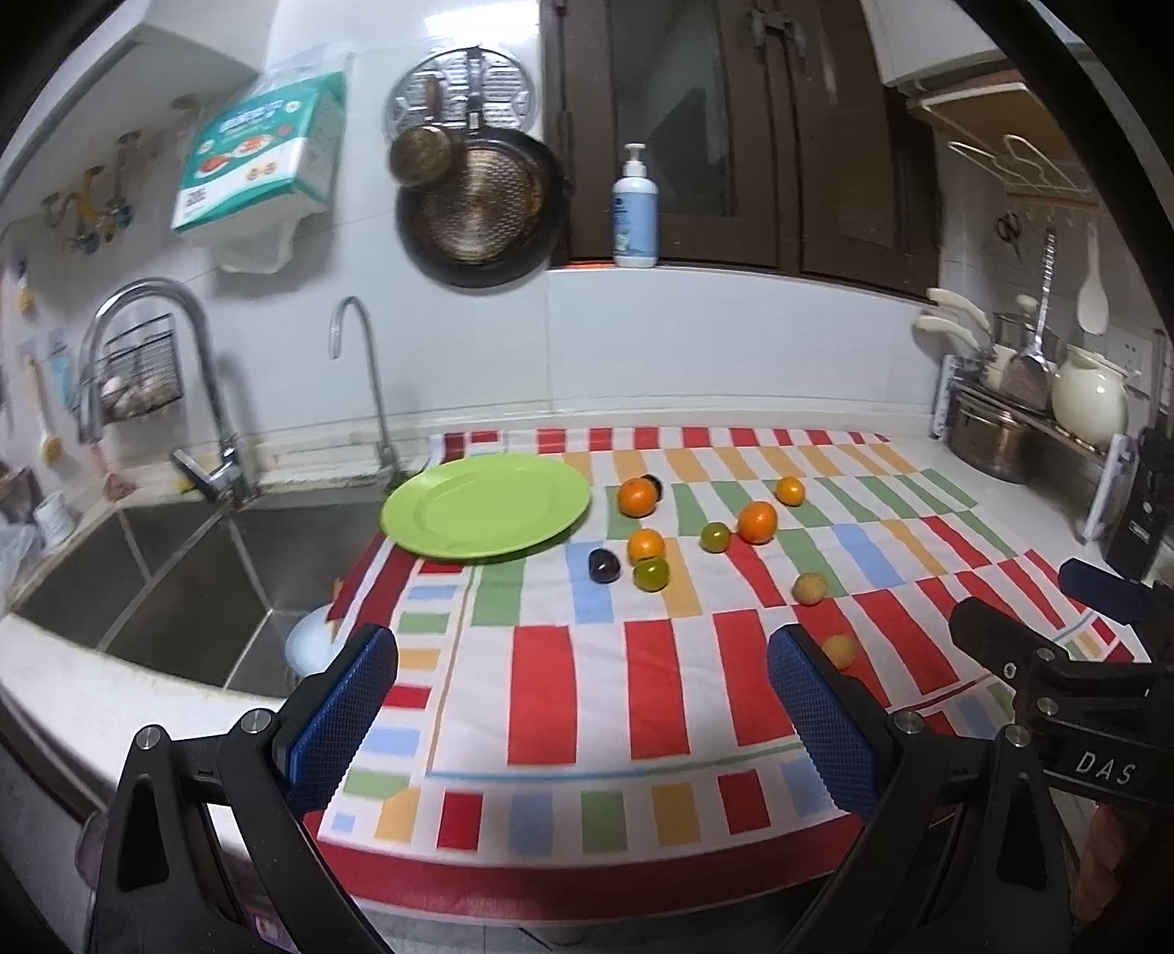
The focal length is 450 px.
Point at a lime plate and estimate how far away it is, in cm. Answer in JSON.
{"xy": [470, 508], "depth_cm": 45.0}
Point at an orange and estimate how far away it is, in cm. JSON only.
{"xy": [756, 521], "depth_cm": 38.3}
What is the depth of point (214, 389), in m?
0.47
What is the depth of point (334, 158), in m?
0.40
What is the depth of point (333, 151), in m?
0.40
